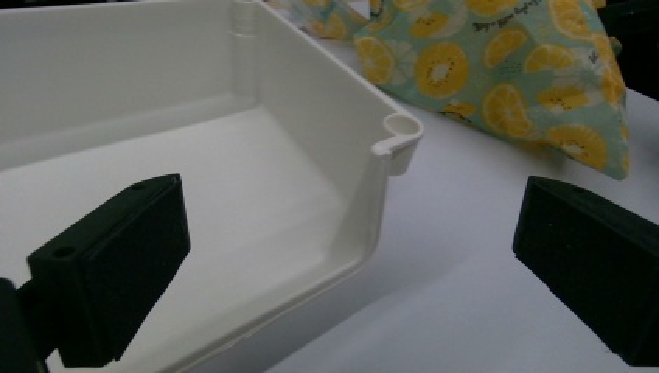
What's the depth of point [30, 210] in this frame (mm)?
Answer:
Its depth is about 195 mm.
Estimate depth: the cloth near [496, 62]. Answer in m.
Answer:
Its depth is about 0.266 m.
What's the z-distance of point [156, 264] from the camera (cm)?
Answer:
Roughly 7.7 cm.
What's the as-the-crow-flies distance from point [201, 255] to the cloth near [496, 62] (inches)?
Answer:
Roughly 10.1 in.
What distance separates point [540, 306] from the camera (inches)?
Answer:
Maybe 7.6 in.
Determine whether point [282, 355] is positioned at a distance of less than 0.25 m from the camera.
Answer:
Yes
